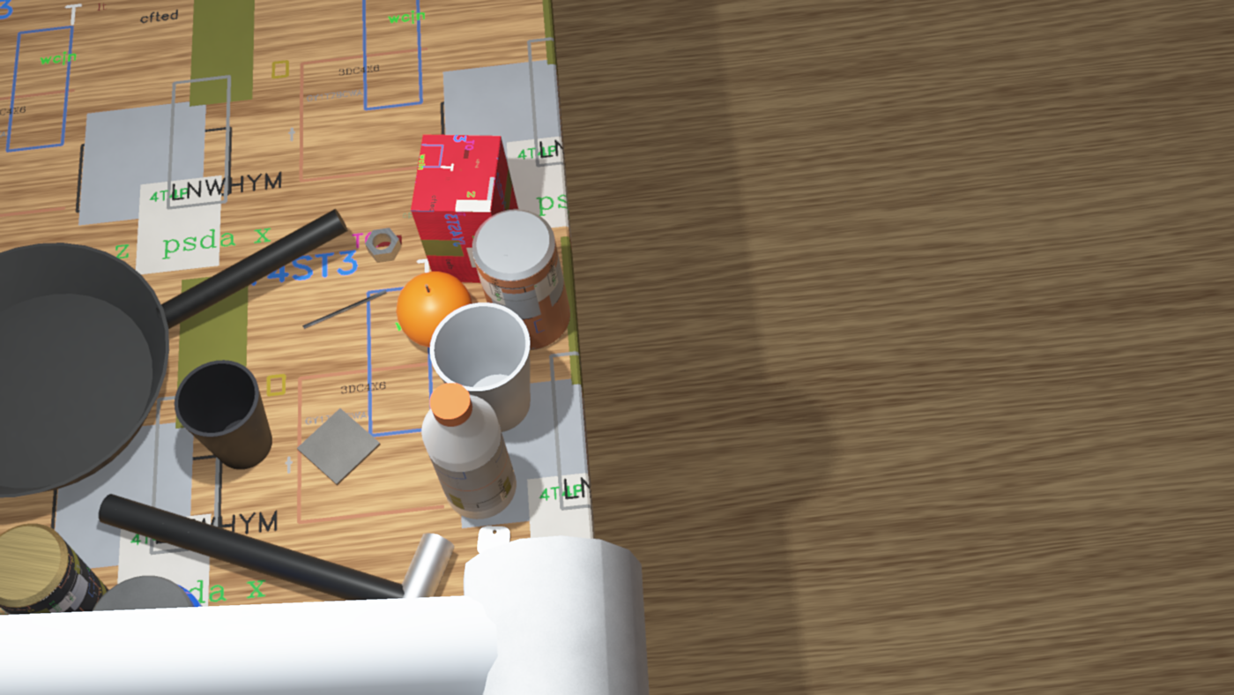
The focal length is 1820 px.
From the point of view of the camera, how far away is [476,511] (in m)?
1.45

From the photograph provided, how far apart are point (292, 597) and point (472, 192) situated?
1.157 feet

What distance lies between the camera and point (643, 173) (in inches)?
97.03

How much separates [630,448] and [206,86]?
31.11 inches

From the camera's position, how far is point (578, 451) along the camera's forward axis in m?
1.48

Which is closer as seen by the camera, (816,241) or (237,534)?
(237,534)

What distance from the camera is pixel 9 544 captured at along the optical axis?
1.35 metres

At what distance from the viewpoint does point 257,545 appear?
143.6cm

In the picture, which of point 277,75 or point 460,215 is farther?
point 277,75

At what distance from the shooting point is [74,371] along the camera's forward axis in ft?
5.09

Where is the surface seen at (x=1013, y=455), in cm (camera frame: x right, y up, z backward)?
(48.3, -13.2, -221.9)

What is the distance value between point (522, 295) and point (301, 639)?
0.51 m

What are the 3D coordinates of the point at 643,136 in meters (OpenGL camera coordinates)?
(0.036, 0.289, -2.494)

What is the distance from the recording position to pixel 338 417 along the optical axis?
1509mm

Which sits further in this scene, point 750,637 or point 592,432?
point 592,432

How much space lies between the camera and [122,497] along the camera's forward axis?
1.47m

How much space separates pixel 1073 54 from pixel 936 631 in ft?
2.83
